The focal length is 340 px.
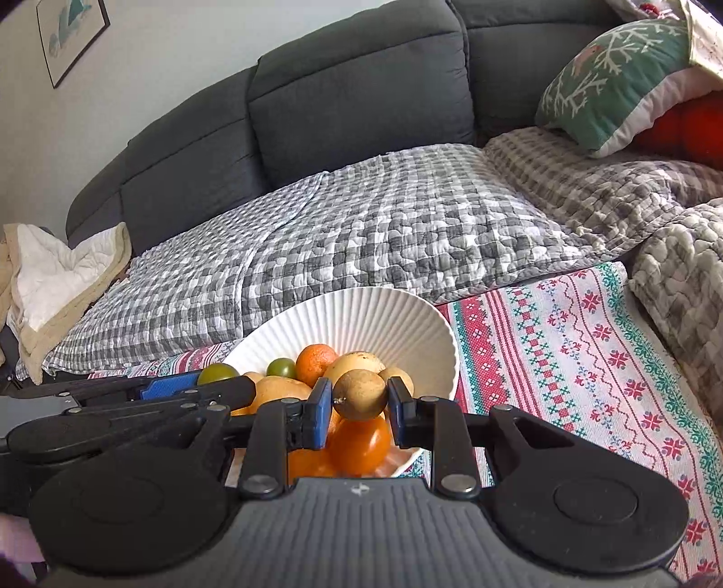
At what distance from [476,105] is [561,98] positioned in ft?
1.045

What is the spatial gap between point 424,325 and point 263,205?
0.571m

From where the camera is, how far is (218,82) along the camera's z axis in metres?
0.828

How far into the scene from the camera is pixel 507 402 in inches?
7.76

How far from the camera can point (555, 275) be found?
24.4 cm

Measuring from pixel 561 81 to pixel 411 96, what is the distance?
0.356 meters

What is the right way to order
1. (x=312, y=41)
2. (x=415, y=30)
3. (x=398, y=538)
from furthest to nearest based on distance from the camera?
1. (x=312, y=41)
2. (x=415, y=30)
3. (x=398, y=538)

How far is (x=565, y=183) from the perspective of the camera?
324mm

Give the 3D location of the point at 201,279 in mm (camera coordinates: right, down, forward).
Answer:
(-209, -37, 414)

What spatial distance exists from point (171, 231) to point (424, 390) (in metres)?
0.961

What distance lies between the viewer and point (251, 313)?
365 mm

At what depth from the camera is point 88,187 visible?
1.033 metres

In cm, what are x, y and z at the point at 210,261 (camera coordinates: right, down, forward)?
(-21.2, -6.5, 44.5)

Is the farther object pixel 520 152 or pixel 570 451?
pixel 520 152

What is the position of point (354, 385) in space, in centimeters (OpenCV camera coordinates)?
(-0.2, 3.1, 13.0)

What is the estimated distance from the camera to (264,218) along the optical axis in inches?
23.36

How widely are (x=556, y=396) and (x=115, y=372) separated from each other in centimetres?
59.2

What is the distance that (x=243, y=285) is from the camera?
379 millimetres

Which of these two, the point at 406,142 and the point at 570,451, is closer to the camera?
the point at 570,451

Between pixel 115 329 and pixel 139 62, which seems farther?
pixel 139 62

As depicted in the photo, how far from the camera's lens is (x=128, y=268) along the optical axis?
0.894 m

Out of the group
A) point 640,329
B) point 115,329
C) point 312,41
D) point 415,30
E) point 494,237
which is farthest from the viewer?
point 312,41

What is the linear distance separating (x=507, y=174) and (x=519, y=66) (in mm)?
317
